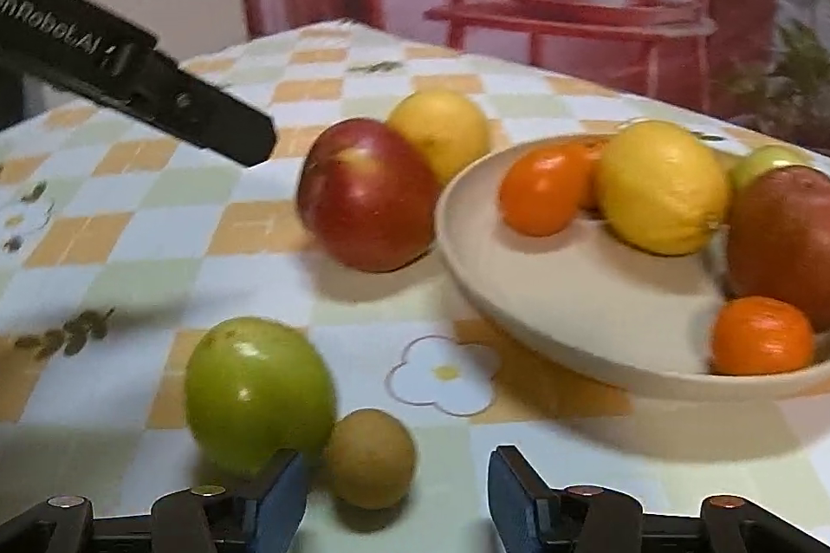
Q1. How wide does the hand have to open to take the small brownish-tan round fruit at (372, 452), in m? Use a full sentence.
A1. In reality, the small brownish-tan round fruit at (372, 452) is 0.023 meters wide.

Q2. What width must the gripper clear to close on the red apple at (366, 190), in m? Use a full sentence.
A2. Side to side, the width of the red apple at (366, 190) is about 0.054 meters.

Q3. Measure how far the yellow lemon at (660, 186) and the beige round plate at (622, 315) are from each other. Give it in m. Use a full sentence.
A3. A string stretched from the yellow lemon at (660, 186) to the beige round plate at (622, 315) would measure 0.053 meters.

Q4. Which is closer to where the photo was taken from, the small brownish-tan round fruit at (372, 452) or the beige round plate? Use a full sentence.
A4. For the small brownish-tan round fruit at (372, 452) versus the beige round plate, closer to the camera is the small brownish-tan round fruit.

